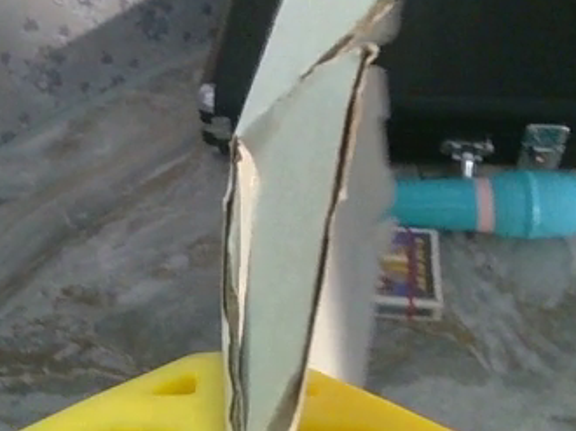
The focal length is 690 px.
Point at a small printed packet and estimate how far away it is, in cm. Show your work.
Location: (409, 290)
Edges: (381, 269), (440, 273)
Apparent span = sqrt((440 - 381)^2 + (273 - 269)^2) = 59 px
Real span: about 3.6 cm
Distance = focal length * real span / apparent span = 690 * 3.6 / 59 = 42.1 cm
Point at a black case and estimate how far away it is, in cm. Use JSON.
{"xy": [498, 68], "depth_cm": 49.2}
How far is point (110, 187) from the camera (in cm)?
53.8
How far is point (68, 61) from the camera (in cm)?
61.5
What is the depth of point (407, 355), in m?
0.409
